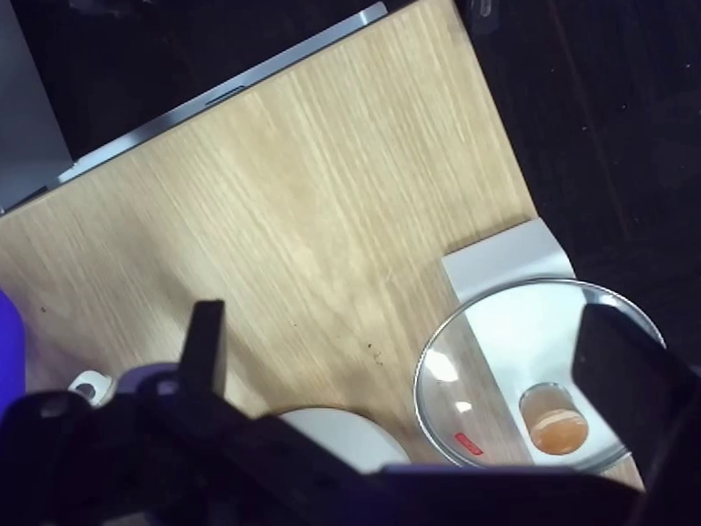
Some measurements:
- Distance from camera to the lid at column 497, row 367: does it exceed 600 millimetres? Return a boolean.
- false
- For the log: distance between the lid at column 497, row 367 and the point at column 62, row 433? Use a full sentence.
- From the lid at column 497, row 367 to the point at column 62, row 433 it is 399 millimetres.
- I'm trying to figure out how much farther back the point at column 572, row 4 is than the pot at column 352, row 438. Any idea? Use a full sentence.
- The difference in camera distance, the point at column 572, row 4 minus the pot at column 352, row 438, is 569 millimetres.
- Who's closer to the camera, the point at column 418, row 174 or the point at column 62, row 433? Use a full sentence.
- Comparing how far the point at column 418, row 174 and the point at column 62, row 433 are from the camera, the nearer is the point at column 62, row 433.
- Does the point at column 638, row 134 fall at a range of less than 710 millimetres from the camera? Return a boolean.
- false
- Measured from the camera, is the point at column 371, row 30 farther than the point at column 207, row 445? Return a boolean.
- true
